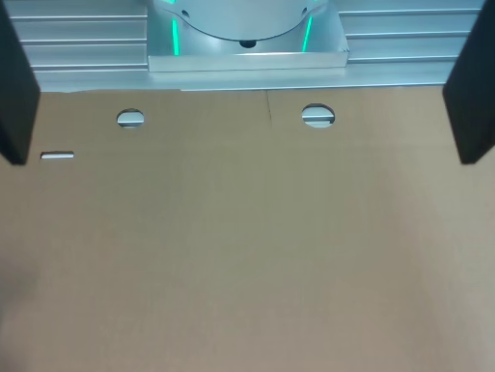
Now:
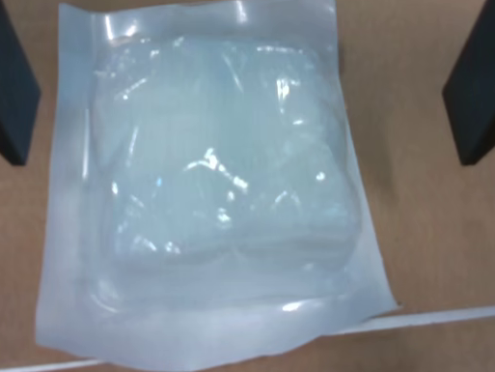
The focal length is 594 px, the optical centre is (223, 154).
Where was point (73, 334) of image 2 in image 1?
out of view
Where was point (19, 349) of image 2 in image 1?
out of view
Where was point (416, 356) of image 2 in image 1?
out of view
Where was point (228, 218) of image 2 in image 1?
out of view
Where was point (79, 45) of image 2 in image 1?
out of view
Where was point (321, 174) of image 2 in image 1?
out of view
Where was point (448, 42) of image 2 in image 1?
out of view
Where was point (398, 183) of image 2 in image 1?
out of view
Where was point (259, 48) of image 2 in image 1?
out of view
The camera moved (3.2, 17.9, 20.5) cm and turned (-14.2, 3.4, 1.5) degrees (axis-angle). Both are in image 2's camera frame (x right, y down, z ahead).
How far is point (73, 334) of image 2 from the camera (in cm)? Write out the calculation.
In image 1: out of view, so can't triangulate
Estimated depth ≈ 11.6 cm
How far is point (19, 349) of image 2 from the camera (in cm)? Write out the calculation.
In image 1: out of view, so can't triangulate
Estimated depth ≈ 11.6 cm
